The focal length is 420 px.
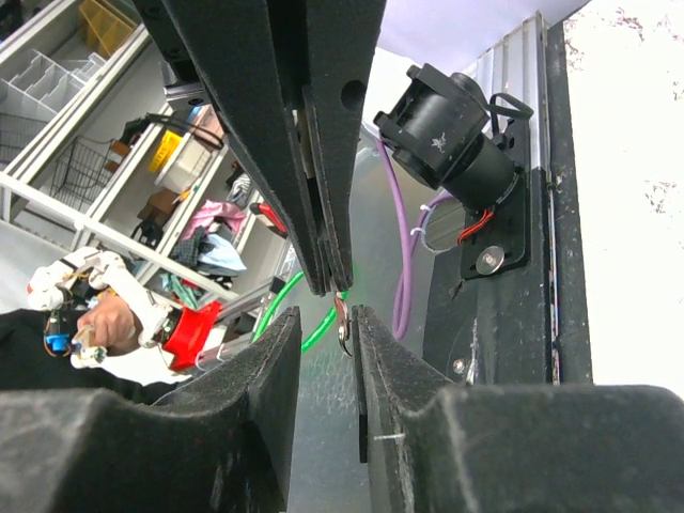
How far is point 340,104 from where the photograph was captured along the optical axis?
119mm

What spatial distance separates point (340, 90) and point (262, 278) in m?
2.51

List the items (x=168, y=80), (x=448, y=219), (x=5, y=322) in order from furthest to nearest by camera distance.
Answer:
1. (x=5, y=322)
2. (x=448, y=219)
3. (x=168, y=80)

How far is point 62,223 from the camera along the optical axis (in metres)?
2.03

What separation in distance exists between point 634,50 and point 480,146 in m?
0.17

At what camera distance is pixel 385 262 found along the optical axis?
1.767 feet

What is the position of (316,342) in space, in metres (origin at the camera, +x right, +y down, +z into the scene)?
(-0.039, 0.113, 0.573)

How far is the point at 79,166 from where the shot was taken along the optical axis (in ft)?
6.59

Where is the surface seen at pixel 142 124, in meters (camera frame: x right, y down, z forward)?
(-1.004, -0.669, 2.059)

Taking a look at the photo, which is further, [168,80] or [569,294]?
[569,294]

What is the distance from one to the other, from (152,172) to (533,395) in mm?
2369

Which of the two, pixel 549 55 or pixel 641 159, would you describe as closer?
pixel 641 159

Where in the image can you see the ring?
(345,323)

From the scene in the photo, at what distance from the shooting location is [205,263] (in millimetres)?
1941

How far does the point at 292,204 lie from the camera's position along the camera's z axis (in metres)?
0.14

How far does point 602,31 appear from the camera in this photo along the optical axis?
42.6 centimetres

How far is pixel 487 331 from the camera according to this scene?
0.35 metres

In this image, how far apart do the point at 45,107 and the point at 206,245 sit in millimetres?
866
